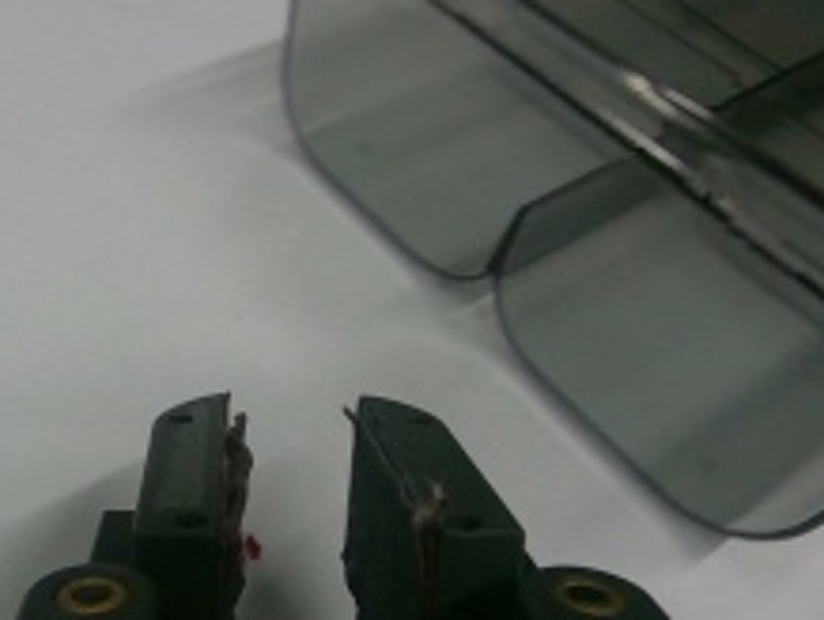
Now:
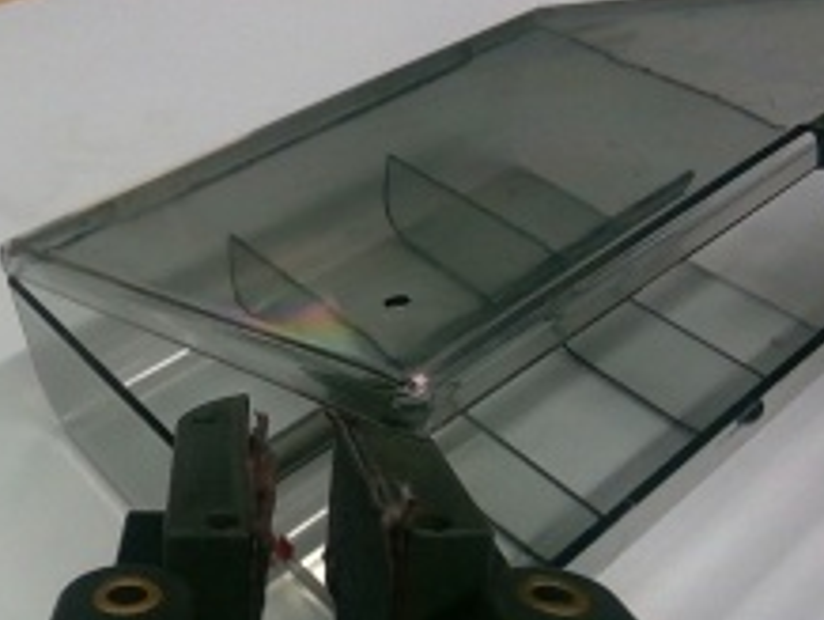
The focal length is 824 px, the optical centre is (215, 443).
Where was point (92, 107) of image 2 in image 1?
out of view
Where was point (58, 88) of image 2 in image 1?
out of view
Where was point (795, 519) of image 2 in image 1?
out of view
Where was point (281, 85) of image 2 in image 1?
out of view
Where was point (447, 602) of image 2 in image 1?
on the gripper
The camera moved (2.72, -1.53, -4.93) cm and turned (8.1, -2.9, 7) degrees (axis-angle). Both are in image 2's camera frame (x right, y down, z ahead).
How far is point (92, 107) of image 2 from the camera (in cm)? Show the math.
Match in image 1: out of view, so can't triangulate
Depth by eye ≈ 31.6 cm
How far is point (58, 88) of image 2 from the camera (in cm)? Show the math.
Match in image 1: out of view, so can't triangulate
Depth by eye ≈ 32.6 cm
